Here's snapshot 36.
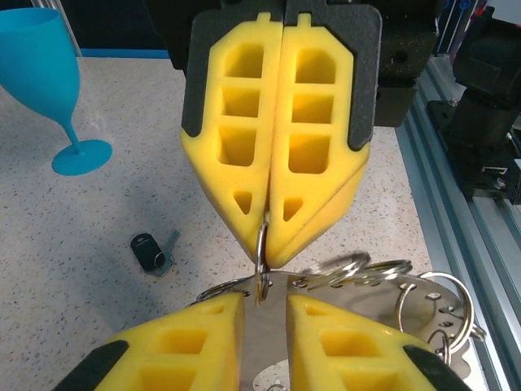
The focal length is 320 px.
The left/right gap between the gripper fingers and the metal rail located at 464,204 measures 21.3 centimetres to the right.
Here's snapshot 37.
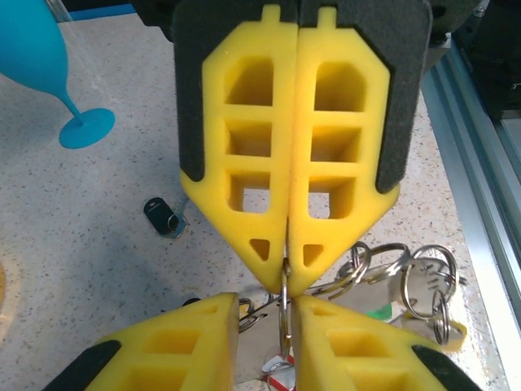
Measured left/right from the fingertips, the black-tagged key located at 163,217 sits 9.7 centimetres to the left.
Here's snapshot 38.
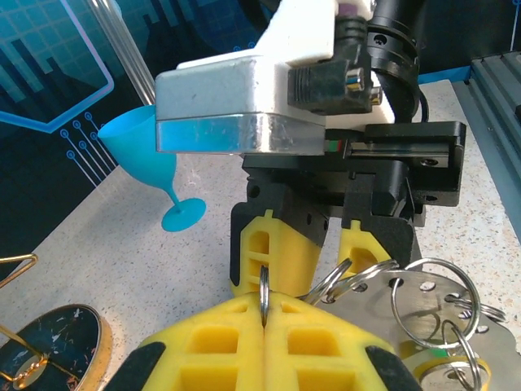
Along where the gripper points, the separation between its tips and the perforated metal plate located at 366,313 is 1.6 centimetres.
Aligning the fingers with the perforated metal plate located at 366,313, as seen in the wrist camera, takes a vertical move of 1.8 centimetres down.
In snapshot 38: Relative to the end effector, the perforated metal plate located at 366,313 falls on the right.
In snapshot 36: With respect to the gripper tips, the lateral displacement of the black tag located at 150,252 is 10.8 centimetres to the left.
